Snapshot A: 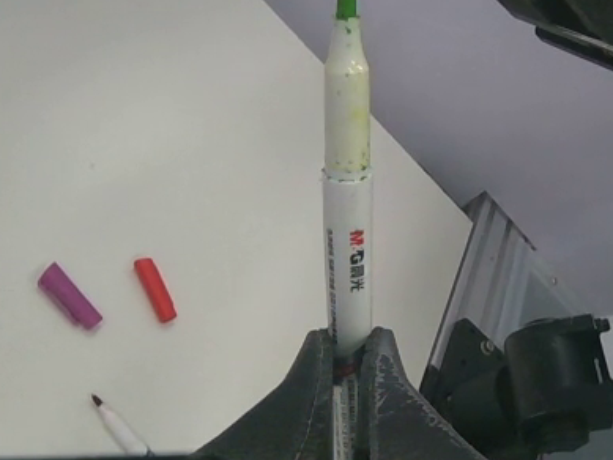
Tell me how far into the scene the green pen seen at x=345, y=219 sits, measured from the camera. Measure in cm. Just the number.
11.9
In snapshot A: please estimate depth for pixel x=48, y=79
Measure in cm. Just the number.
42.8
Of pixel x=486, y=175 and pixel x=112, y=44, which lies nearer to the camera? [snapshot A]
pixel x=112, y=44
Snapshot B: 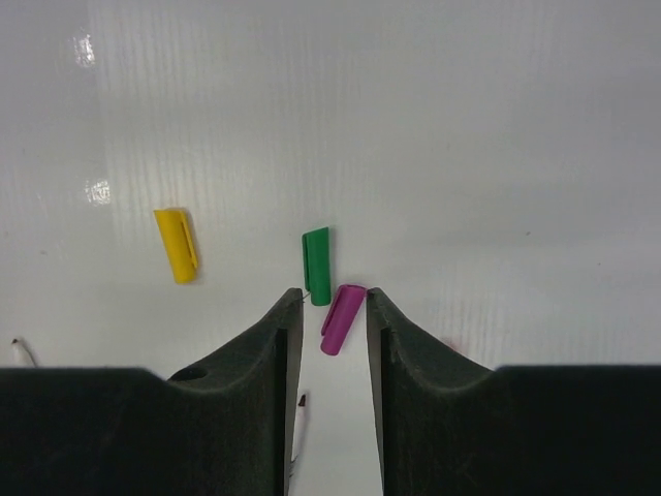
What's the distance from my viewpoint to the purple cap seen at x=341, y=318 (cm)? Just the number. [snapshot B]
21.8
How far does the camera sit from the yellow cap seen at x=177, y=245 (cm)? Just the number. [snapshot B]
21.6
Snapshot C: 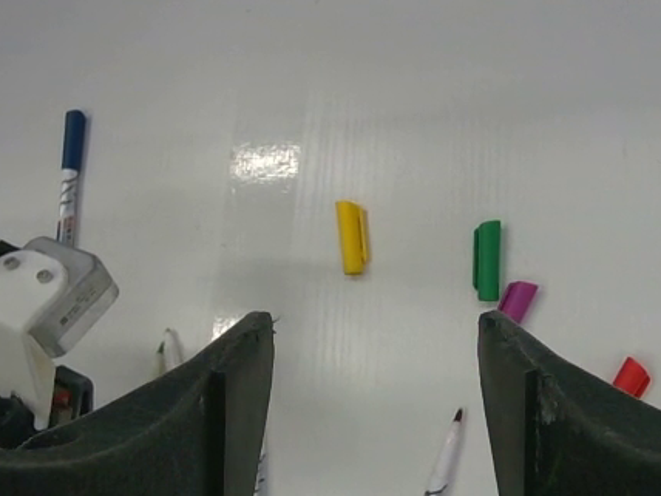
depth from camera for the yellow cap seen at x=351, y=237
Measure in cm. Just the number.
33.9
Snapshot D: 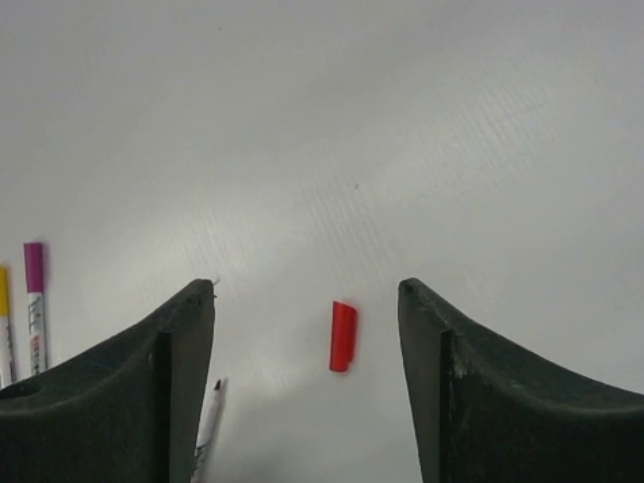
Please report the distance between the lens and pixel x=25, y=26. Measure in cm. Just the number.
45.6
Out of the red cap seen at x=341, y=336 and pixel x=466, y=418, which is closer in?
pixel x=466, y=418
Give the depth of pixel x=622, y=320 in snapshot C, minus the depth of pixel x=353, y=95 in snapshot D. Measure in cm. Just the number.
-5.8
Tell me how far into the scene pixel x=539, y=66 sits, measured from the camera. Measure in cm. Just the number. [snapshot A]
58.8
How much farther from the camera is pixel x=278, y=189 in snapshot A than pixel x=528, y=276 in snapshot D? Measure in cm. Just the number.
21.6
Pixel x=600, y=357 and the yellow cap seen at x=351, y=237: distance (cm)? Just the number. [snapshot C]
14.4
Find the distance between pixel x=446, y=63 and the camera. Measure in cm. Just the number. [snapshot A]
62.4
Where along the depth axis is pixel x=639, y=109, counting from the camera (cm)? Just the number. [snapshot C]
30.0
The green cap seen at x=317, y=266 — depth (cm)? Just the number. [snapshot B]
21.2
